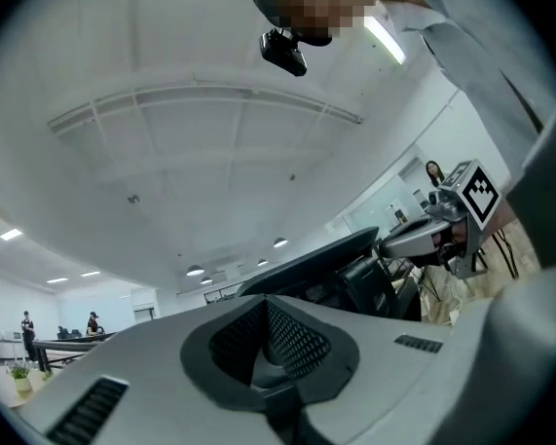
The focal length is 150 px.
**Question:** Is the spot at (160, 209) further away from the camera than the spot at (207, 231)?
**Answer:** Nope

**Question:** Is the spot at (286, 107) further away from the camera than the spot at (135, 199)?
**Answer:** Yep

**Question:** Is the spot at (304, 213) further away from the camera than the spot at (254, 186)?
**Answer:** Yep

**Question:** What's the distance between the spot at (304, 213) and the spot at (334, 225), in feet?
**Answer:** 4.6 ft

